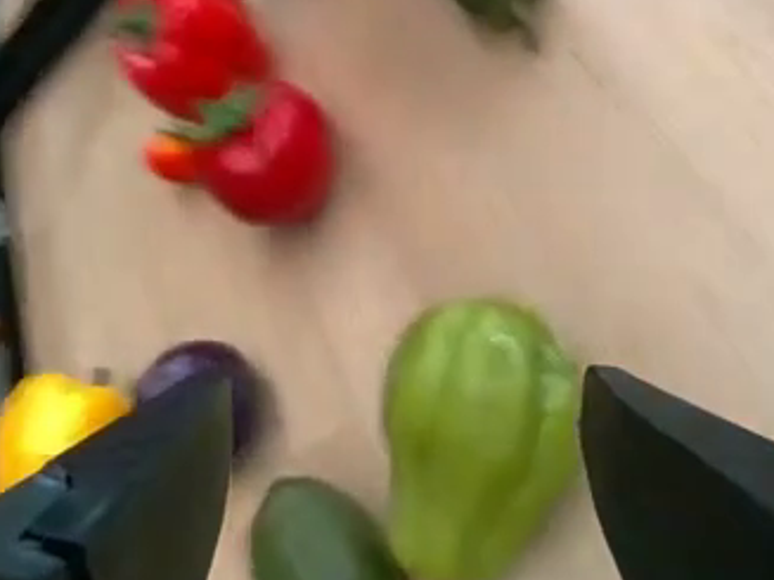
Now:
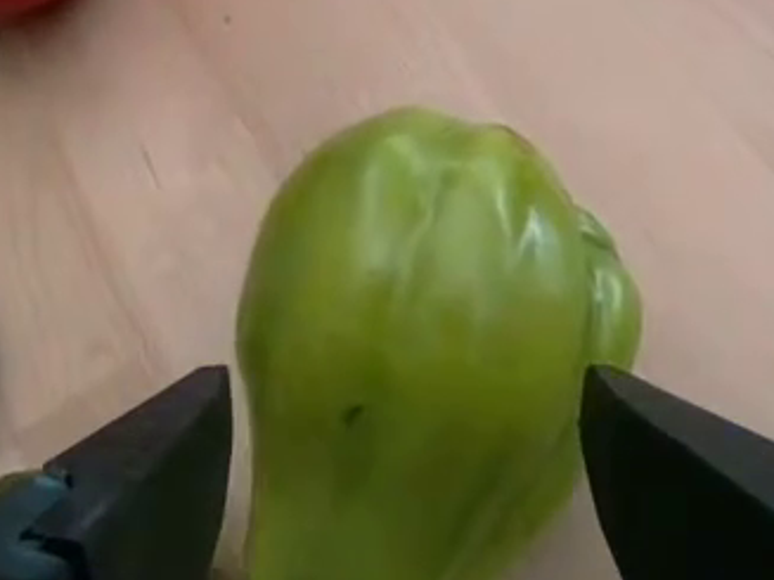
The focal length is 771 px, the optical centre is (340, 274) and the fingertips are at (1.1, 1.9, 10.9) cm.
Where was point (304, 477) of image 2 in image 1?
[407, 486]
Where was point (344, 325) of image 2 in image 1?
[420, 409]
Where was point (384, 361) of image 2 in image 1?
[436, 423]
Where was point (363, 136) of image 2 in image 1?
[429, 308]
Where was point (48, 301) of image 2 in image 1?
[307, 386]
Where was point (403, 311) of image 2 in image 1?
[443, 399]
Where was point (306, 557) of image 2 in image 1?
[412, 521]
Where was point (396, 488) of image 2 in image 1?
[450, 489]
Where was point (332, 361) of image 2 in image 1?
[415, 424]
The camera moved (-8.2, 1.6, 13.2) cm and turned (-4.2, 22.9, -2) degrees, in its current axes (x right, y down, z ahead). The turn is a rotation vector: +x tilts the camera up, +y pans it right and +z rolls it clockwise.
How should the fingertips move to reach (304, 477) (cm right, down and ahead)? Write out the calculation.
Same point in image 1: (407, 486)
Lens distortion: small
Corrected for the turn = (407, 486) rotated by (4.2, -22.9, 2) degrees = (85, 431)
Parallax in x = 85 - 304 = -219 px
Pixels from centre = 85 - 340 = -255 px
Depth = (focal length × move right - pixels from centre × move ahead) / parallax = (771 × (-8.2) - (-255) × 13.2) / (-219) = (-6322.2 - (-3366)) / (-219) = -2956.2 / (-219) = 13.5 cm
Right of the camera = (x - centre x) × depth / focal length = (304 - 340) × 13.5 / 771 = -0.6 cm
Down from the camera = (y - centre y) × depth / focal length = (477 - 274) × 13.5 / 771 = 3.6 cm
Offset = (right, down, depth) - fingertips = (-0.6, 3.6, 13.5) - (1.1, 1.9, 10.9) = (-1.7, 1.7, 2.6) cm
Would closing now pinch that exact spot? no
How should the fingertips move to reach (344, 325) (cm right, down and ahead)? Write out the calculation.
Same point in image 1: (420, 409)
Lens distortion: small
Corrected for the turn = (420, 409) rotated by (4.2, -22.9, 2) degrees = (101, 352)
Parallax in x = 101 - 344 = -243 px
Pixels from centre = 101 - 340 = -239 px
Depth = (focal length × move right - pixels from centre × move ahead) / parallax = (771 × (-8.2) - (-239) × 13.2) / (-243) = (-6322.2 - (-3154.8)) / (-243) = -3167.4 / (-243) = 13.0 cm
Right of the camera = (x - centre x) × depth / focal length = (344 - 340) × 13.0 / 771 = 0.1 cm
Down from the camera = (y - centre y) × depth / focal length = (325 - 274) × 13.0 / 771 = 0.9 cm
Offset = (right, down, depth) - fingertips = (0.1, 0.9, 13.0) - (1.1, 1.9, 10.9) = (-1.0, -1.0, 2.1) cm
Would closing now pinch that exact spot? no
